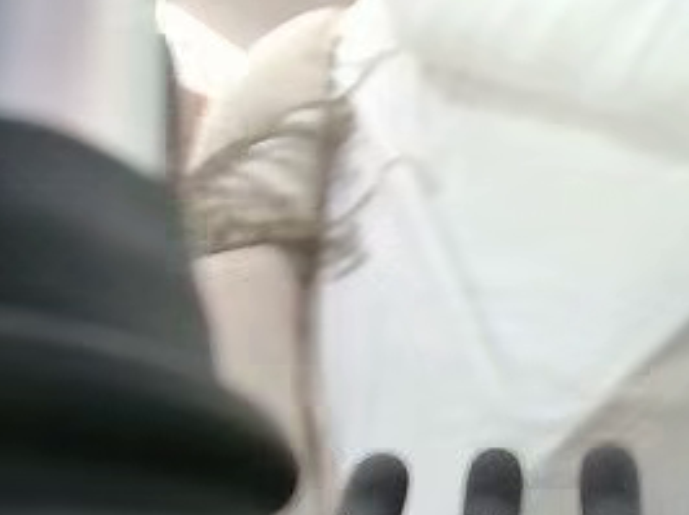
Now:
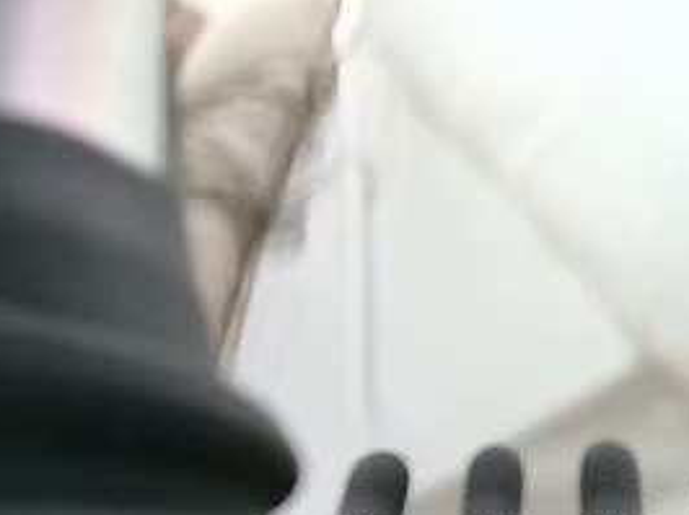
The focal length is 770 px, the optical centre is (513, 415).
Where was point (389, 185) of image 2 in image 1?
[449, 169]
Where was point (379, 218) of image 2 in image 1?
[448, 200]
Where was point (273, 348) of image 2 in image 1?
[361, 357]
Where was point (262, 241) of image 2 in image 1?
[317, 268]
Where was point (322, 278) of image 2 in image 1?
[400, 272]
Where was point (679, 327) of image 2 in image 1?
out of view
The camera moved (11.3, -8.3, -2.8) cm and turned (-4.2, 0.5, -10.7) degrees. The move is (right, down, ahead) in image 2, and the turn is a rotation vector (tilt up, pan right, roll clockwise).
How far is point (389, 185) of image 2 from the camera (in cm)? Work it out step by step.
Same point in image 1: (449, 169)
Lens distortion: small
Without the rotation = (449, 169) rotated by (4.2, -0.5, 10.7) degrees = (494, 97)
Shift in x = 494 - 389 = 105 px
Pixels from centre = 494 - 513 = -19 px
Depth = (focal length * move right - pixels from centre * move ahead) / shift = (770 * 11.3 - (-19) * (-2.8)) / 105 = (8701 - 53.2) / 105 = 8647.8 / 105 = 82.4 cm
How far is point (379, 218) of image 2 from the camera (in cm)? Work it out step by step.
Same point in image 1: (448, 200)
Lens distortion: small
Without the rotation = (448, 200) rotated by (4.2, -0.5, 10.7) degrees = (487, 129)
Shift in x = 487 - 379 = 108 px
Pixels from centre = 487 - 513 = -26 px
Depth = (focal length * move right - pixels from centre * move ahead) / shift = (770 * 11.3 - (-26) * (-2.8)) / 108 = (8701 - 72.8) / 108 = 8628.2 / 108 = 79.9 cm
